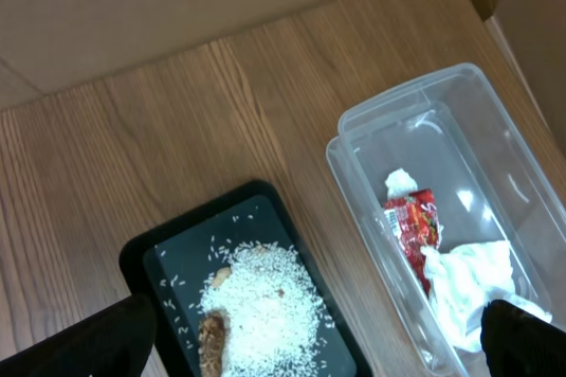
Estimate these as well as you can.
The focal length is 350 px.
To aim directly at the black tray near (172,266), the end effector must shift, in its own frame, down.
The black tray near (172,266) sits 0.356 m from the gripper's fingertips.
